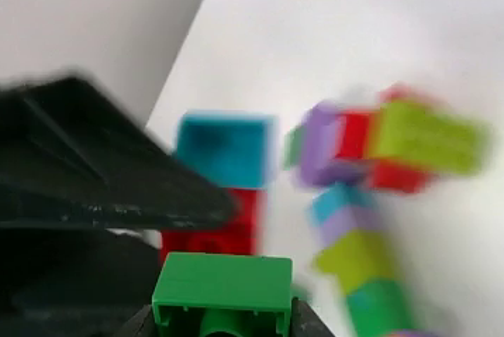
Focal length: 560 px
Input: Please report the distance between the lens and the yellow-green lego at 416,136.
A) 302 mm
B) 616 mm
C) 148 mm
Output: A
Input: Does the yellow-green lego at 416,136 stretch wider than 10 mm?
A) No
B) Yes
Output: B
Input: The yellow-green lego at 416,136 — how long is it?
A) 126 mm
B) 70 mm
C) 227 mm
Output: B
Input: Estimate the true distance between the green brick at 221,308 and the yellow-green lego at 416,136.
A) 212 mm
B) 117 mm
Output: A
